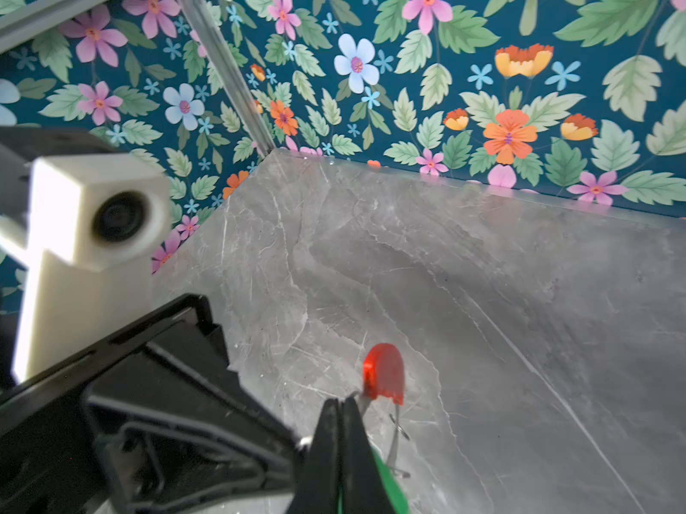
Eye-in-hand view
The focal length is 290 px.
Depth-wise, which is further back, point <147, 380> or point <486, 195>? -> point <486, 195>
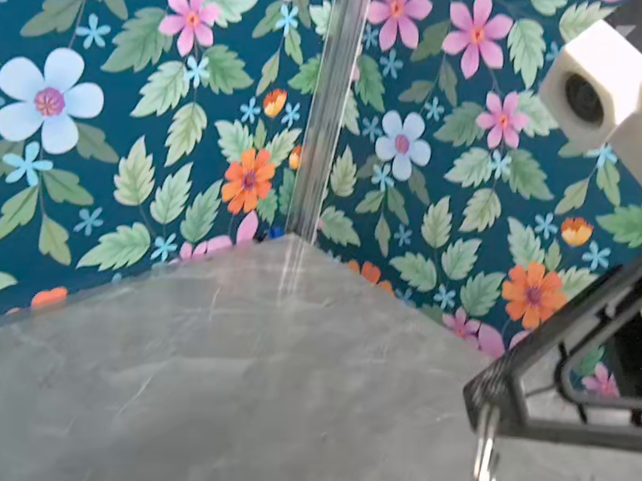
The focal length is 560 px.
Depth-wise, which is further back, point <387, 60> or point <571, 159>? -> point <387, 60>
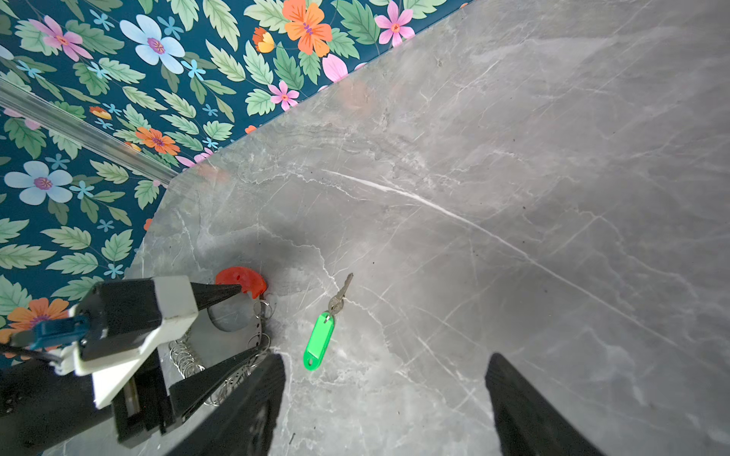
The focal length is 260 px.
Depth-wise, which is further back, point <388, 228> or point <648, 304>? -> point <388, 228>
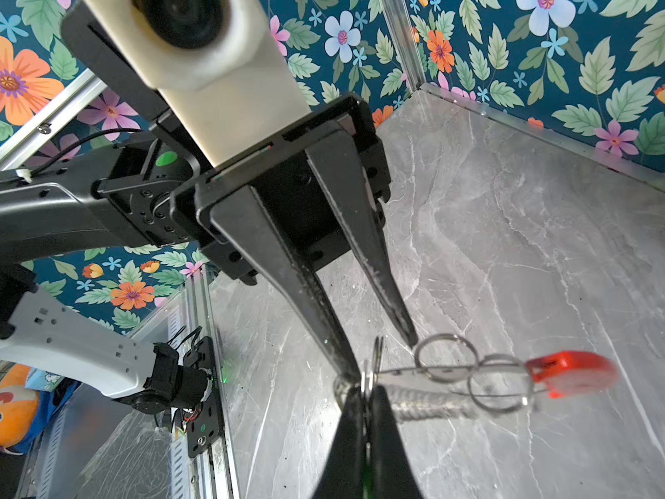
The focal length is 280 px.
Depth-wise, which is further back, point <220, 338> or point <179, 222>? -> point <220, 338>
